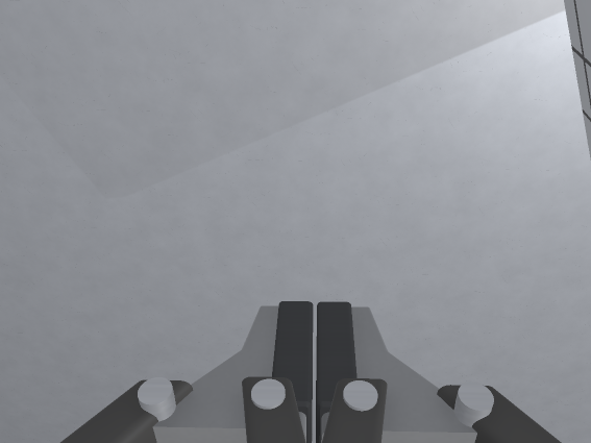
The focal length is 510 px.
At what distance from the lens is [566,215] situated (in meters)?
1.09

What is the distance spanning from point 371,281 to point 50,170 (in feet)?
2.57

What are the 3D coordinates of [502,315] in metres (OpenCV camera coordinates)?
(0.534, 0.242, 1.292)

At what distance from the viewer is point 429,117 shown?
97.9 cm

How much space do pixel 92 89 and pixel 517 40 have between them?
2.595ft

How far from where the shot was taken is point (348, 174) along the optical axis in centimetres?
107.0

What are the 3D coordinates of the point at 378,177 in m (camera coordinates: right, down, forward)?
(0.176, -0.092, 1.069)

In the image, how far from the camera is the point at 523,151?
1008mm

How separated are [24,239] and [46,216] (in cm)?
10.8

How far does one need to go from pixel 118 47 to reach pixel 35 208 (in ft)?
1.55

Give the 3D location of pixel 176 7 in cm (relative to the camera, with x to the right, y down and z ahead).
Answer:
(-20.6, -37.1, 89.1)

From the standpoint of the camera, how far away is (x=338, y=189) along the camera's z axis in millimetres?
1094

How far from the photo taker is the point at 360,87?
0.95 metres

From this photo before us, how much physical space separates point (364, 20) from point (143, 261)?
771 mm

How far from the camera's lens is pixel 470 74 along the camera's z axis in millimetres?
923

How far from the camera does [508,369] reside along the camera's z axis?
4.665 feet

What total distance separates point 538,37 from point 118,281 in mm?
1092

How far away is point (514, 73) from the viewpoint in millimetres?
916
